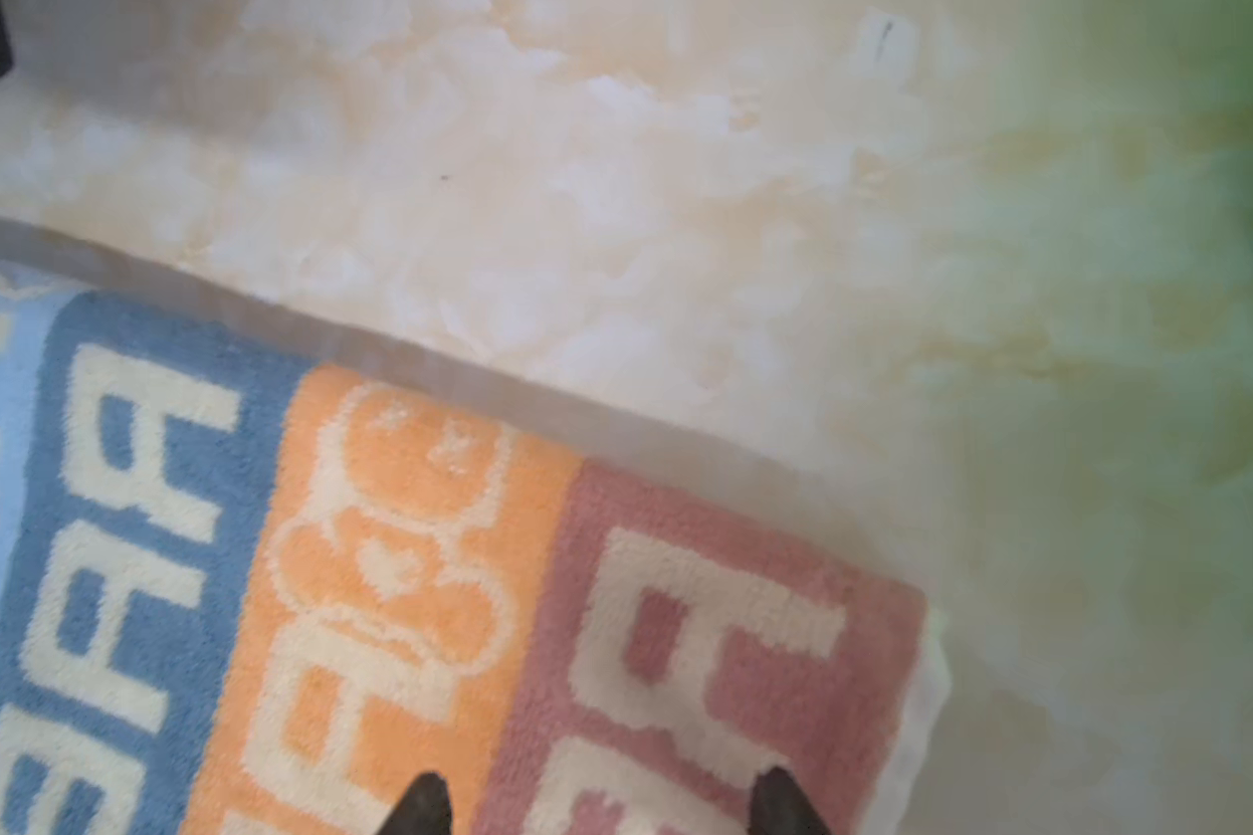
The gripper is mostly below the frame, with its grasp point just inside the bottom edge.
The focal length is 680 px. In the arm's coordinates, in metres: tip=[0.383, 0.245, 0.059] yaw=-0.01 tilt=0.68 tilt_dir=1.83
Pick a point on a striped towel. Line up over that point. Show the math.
Striped towel: at (148, 585)
Where the gripper would land: (628, 739)
Offset right in the image ≈ -0.112 m
Offset up in the image ≈ 0.027 m
Image right, in the arm's axes = (cos(yaw), sin(yaw)) = (cos(-0.01), sin(-0.01)) = (1.000, -0.010)
Image up, in the arm's axes = (-sin(yaw), cos(yaw)) = (0.010, 1.000)
Move = offset right · image right + offset up · image up = -0.112 · (1.000, -0.010) + 0.027 · (0.010, 1.000) = (-0.112, 0.028) m
New position = tip + move = (0.383, 0.245) + (-0.112, 0.028) = (0.271, 0.273) m
Length of the move = √((-0.112)² + 0.028²) = 0.115 m
Lined up before moving (within 0.02 m)? 0.115 ≥ 0.02, so no
